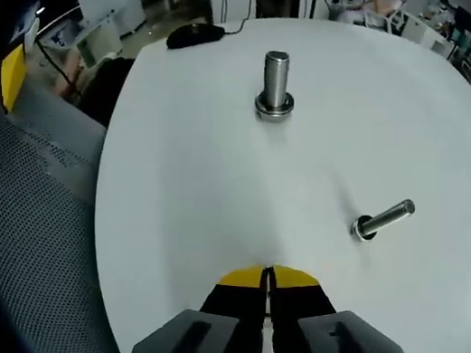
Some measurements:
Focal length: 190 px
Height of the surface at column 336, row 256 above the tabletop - 0 mm
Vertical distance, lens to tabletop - 135 mm
